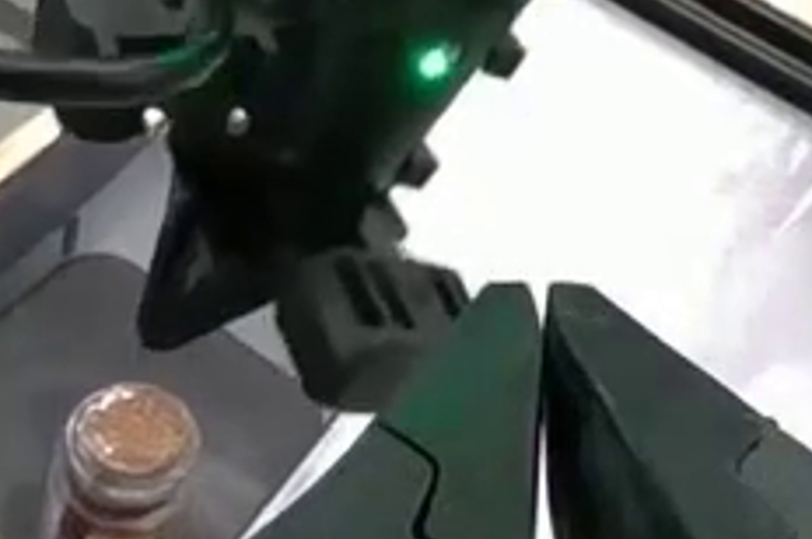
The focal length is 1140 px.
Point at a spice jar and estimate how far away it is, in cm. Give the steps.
Position in the image: (127, 449)
Edge pixels: (58, 455), (181, 494)
Size in pixels = sqrt((181 - 58)^2 + (494 - 455)^2) = 129 px
Actual size: about 3.7 cm
Distance from the camera = focal length * actual size / size in pixels = 1140 * 3.7 / 129 = 32.7 cm
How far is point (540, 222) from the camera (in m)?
0.540
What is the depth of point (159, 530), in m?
0.338
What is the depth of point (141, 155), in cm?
48.3
